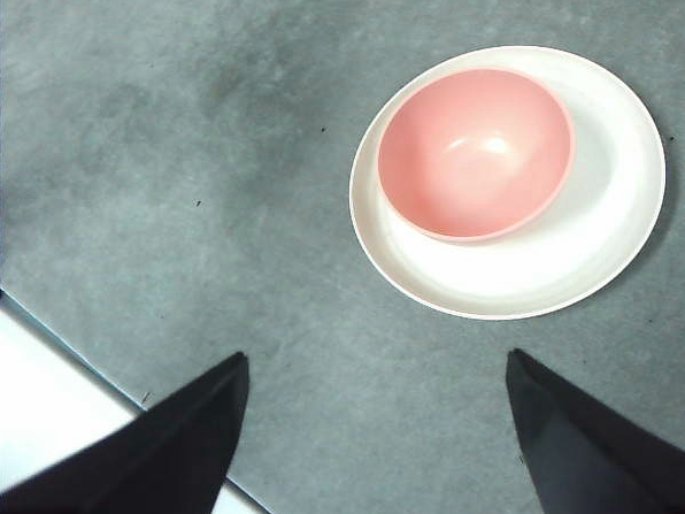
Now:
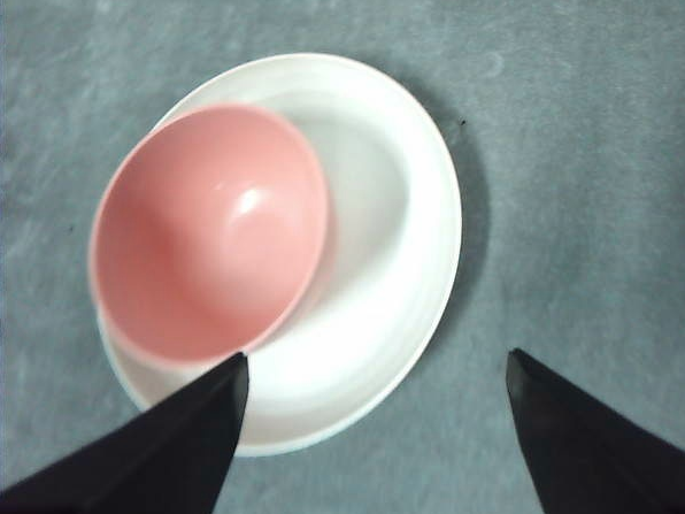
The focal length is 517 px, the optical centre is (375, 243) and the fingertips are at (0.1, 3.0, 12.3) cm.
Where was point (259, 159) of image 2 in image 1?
[509, 117]
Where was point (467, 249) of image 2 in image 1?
[653, 230]
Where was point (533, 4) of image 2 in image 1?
out of view
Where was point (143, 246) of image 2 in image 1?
[401, 153]
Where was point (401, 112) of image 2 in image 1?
[628, 115]
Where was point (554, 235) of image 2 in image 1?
out of view
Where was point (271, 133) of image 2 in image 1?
[537, 100]
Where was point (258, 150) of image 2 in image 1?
[513, 110]
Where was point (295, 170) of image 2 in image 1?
[545, 133]
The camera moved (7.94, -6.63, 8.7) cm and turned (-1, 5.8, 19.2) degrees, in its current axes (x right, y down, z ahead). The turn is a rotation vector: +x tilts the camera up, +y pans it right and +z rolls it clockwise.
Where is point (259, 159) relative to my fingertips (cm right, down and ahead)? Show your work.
In image 1: (509, 117)
Lens distortion: small
Without the rotation = (509, 117) rotated by (1, -5.8, -19.2) degrees = (406, 82)
Disparity in x = 406 - 259 = 147 px
Pixels from centre = 406 - 375 = 31 px
Depth = (focal length · move right - pixels from centre · move ahead) / disparity = (517 · 7.94 - 31 · 8.7) / 147 = (4104.98 - 269.7) / 147 = 3835.28 / 147 = 26.1 cm
Right of the camera = (x - centre x) · depth / focal length = (259 - 375) · 26.1 / 517 = -5.9 cm
Down from the camera = (y - centre y) · depth / focal length = (159 - 243) · 26.1 / 517 = -4.2 cm
Offset = (right, down, depth) - fingertips = (-5.9, -4.2, 26.1) - (0.1, 3.0, 12.3) = (-6.0, -7.2, 13.8) cm
If I closed now, would that point be between the fingertips? no
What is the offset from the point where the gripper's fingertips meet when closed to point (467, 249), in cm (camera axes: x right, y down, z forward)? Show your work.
In image 1: (653, 230)
Lens distortion: small
Without the rotation = (653, 230) rotated by (1, -5.8, -19.2) degrees = (570, 144)
Disparity in y = 144 - 249 = -105 px
Pixels from centre = 144 - 243 = -99 px
Depth = (focal length · move down - pixels from centre · move ahead) / disparity = (517 · (-6.63) - (-99) · 8.7) / (-105) = (-3427.71 - (-861.3)) / (-105) = -2566.41 / (-105) = 24.4 cm
Right of the camera = (x - centre x) · depth / focal length = (467 - 375) · 24.4 / 517 = 4.3 cm
Down from the camera = (y - centre y) · depth / focal length = (249 - 243) · 24.4 / 517 = 0.3 cm
Offset = (right, down, depth) - fingertips = (4.3, 0.3, 24.4) - (0.1, 3.0, 12.3) = (4.2, -2.7, 12.1) cm
If I closed now, would that point be between the fingertips? no
